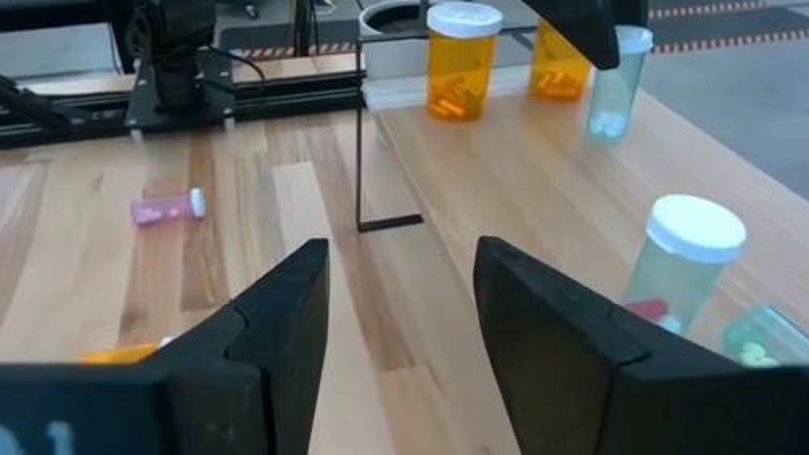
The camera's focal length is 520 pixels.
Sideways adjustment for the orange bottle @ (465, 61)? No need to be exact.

2 inches right

